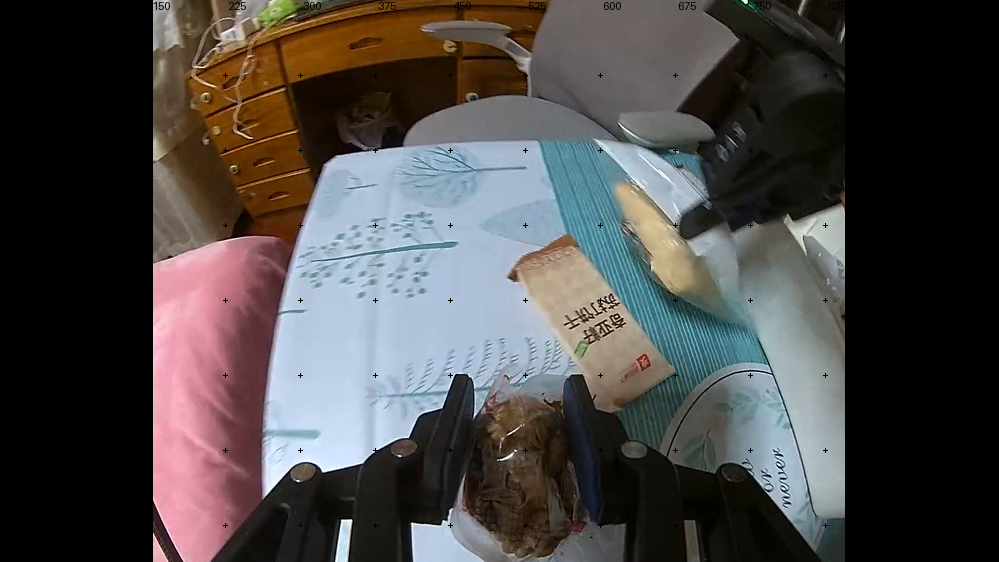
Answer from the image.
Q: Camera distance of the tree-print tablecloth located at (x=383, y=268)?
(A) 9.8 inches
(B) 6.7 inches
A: (A) 9.8 inches
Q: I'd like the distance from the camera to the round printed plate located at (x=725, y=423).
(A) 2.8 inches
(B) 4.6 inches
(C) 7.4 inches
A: (C) 7.4 inches
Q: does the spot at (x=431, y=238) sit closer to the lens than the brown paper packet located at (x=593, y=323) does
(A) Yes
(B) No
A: (B) No
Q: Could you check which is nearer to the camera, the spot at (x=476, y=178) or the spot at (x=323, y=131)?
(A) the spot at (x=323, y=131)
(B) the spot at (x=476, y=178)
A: (B) the spot at (x=476, y=178)
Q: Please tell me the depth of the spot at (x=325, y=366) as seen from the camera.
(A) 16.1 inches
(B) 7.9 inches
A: (B) 7.9 inches
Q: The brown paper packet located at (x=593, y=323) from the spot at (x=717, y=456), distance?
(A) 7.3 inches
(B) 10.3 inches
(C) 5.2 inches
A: (C) 5.2 inches
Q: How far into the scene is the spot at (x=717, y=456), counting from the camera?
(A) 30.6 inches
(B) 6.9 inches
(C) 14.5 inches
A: (B) 6.9 inches
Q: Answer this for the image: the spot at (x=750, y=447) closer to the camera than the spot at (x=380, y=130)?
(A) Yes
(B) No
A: (A) Yes
